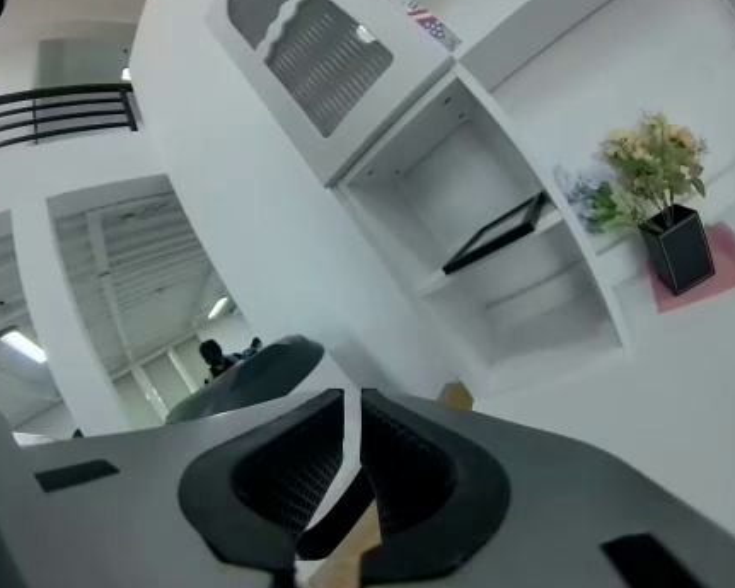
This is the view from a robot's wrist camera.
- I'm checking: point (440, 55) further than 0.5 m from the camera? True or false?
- false
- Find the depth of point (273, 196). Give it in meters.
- 0.913 m
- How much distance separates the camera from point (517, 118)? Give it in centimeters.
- 43.4 cm
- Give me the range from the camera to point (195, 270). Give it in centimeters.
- 343.6 cm
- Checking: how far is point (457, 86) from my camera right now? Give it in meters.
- 0.301 m
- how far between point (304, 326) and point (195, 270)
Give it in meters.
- 3.312 m
